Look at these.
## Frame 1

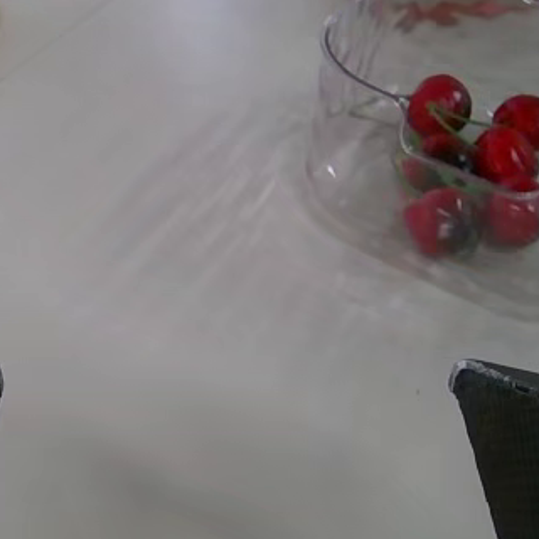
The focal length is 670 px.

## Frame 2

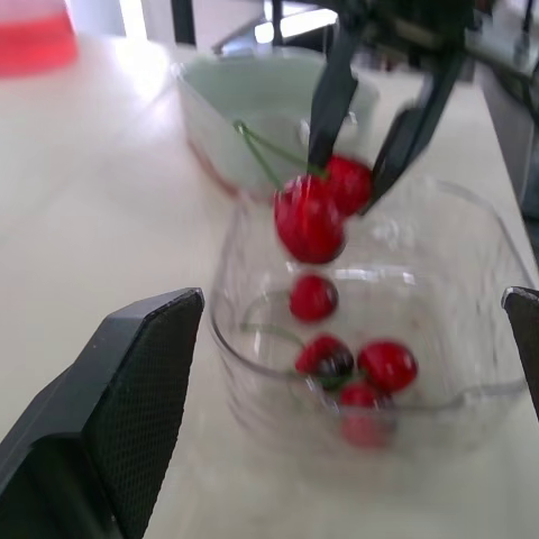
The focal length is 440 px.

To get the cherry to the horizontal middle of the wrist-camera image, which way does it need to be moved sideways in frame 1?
left

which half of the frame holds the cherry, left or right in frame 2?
right

